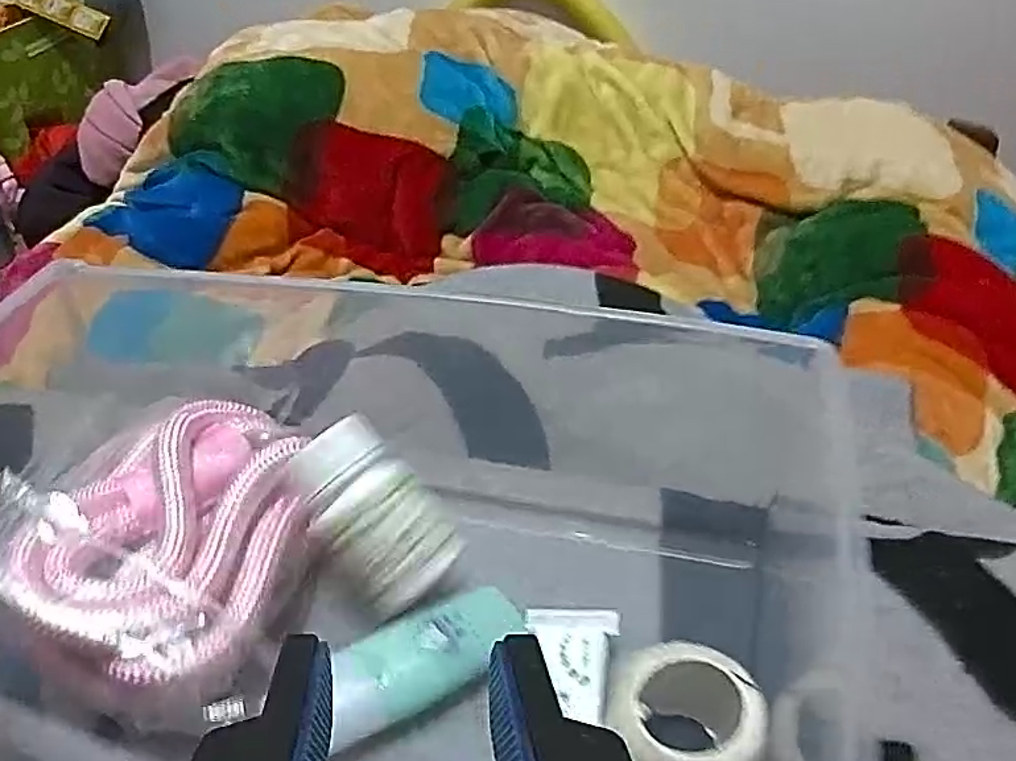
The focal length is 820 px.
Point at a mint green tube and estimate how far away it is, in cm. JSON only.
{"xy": [430, 661], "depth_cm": 20.4}
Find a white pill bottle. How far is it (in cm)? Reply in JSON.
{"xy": [385, 517], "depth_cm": 22.3}
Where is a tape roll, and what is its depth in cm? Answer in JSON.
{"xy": [686, 715], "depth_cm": 17.9}
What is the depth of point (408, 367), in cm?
24.4
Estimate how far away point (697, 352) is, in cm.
20.8
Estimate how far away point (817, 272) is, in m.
0.57
